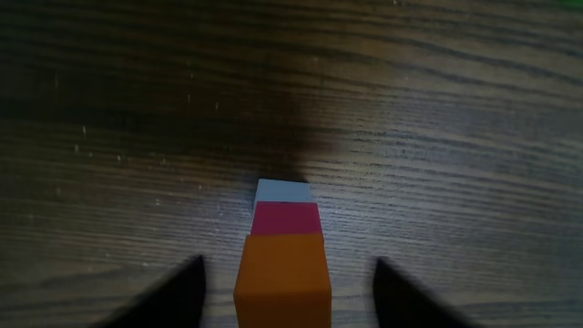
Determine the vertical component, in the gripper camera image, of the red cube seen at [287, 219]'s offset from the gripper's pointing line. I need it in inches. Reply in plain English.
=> According to the wrist camera, the red cube seen at [287, 219] sits relative to the claw's center line at 0.4 inches up.
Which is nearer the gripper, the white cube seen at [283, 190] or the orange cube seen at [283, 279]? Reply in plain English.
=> For the orange cube seen at [283, 279] versus the white cube seen at [283, 190], the item nearer the tool tip is the orange cube.
